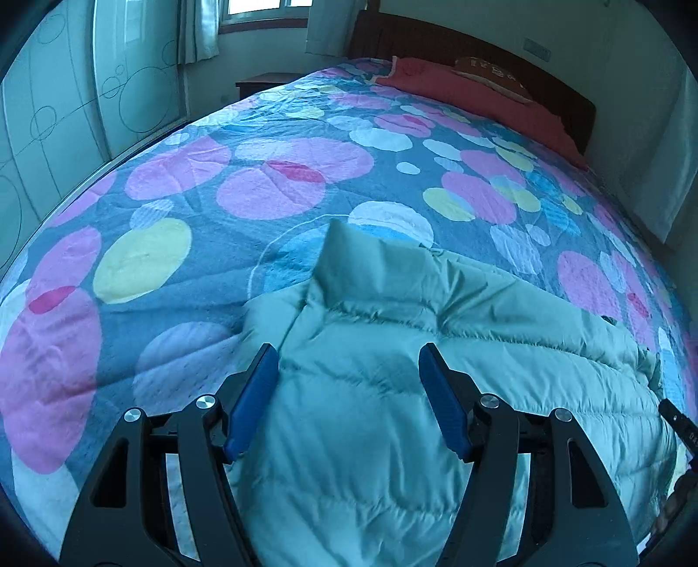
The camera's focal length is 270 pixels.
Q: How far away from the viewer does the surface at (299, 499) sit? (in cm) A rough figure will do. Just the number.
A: 8
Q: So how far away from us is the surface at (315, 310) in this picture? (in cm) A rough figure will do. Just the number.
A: 15
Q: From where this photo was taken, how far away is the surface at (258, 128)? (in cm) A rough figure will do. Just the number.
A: 38
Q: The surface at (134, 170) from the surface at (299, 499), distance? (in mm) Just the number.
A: 419
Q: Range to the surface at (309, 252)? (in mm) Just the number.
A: 205
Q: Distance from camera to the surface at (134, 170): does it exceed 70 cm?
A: no
